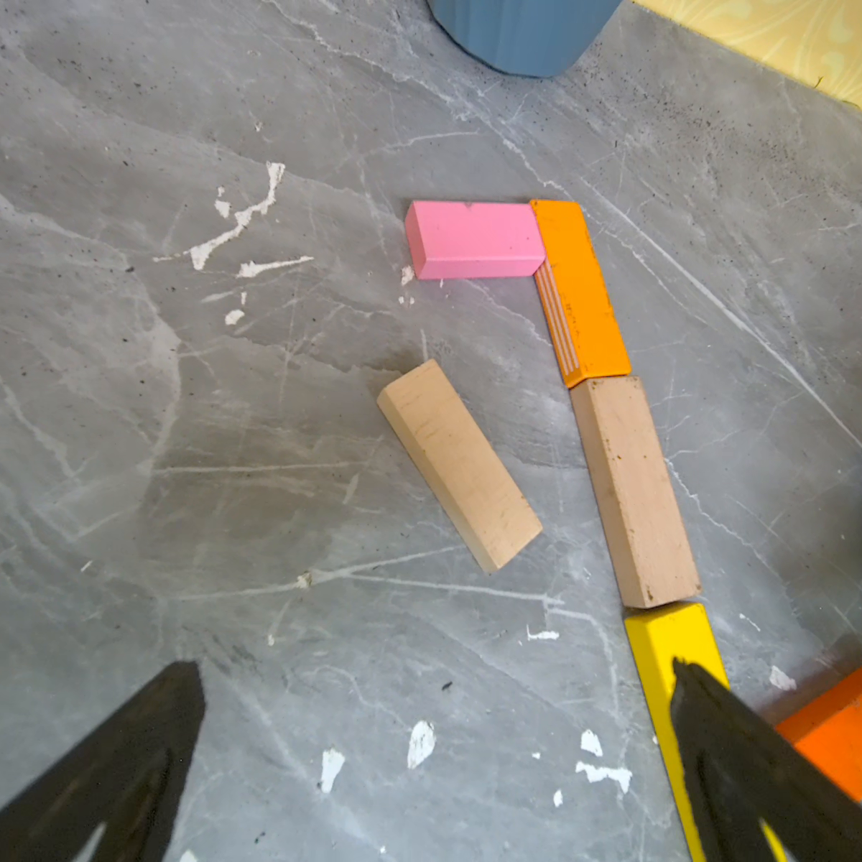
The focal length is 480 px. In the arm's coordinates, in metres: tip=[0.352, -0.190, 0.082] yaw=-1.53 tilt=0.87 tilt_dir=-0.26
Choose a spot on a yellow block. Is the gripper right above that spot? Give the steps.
Yellow block: pixel (588, 343)
Spot straight below the gripper: (355, 655)
Error right in the image ≈ 0.096 m
Error up in the image ≈ 0.117 m
Image right, in the arm's axes = (cos(yaw), sin(yaw)) = (cos(-1.53), sin(-1.53)) = (0.041, -0.999)
Image up, in the arm's axes = (-sin(yaw), cos(yaw)) = (0.999, 0.041)
Move = error right × image right + error up × image up = 0.096 × (0.041, -0.999) + 0.117 × (0.999, 0.041) = (0.121, -0.091) m
Target = tip + move = (0.352, -0.190) + (0.121, -0.091) = (0.473, -0.281) m
Length of the move = √(0.121² + (-0.091)²) = 0.151 m
Lined up (within 0.02 m)? 0.151 ≥ 0.02, so no
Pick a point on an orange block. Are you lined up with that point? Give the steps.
Orange block: pixel (856, 731)
Spot straight below the gripper: (355, 655)
Error right in the image ≈ 0.206 m
Error up in the image ≈ -0.032 m
Image right, in the arm's axes = (cos(yaw), sin(yaw)) = (cos(-1.53), sin(-1.53)) = (0.041, -0.999)
Image up, in the arm's axes = (-sin(yaw), cos(yaw)) = (0.999, 0.041)
Move = error right × image right + error up × image up = 0.206 × (0.041, -0.999) + (-0.032) × (0.999, 0.041) = (-0.024, -0.207) m
Target = tip + move = (0.352, -0.190) + (-0.024, -0.207) = (0.328, -0.397) m
Length of the move = √((-0.024)² + (-0.207)²) = 0.208 m
Lined up (within 0.02 m)? 0.208 ≥ 0.02, so no
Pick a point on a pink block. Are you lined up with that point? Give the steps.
Pink block: pixel (468, 241)
Spot straight below the gripper: (355, 655)
Error right in the image ≈ 0.039 m
Error up in the image ≈ 0.155 m
Image right, in the arm's axes = (cos(yaw), sin(yaw)) = (cos(-1.53), sin(-1.53)) = (0.041, -0.999)
Image up, in the arm's axes = (-sin(yaw), cos(yaw)) = (0.999, 0.041)
Move = error right × image right + error up × image up = 0.039 × (0.041, -0.999) + 0.155 × (0.999, 0.041) = (0.156, -0.033) m
Target = tip + move = (0.352, -0.190) + (0.156, -0.033) = (0.508, -0.223) m
Length of the move = √(0.156² + (-0.033)²) = 0.159 m
Lined up (within 0.02 m)? 0.159 ≥ 0.02, so no
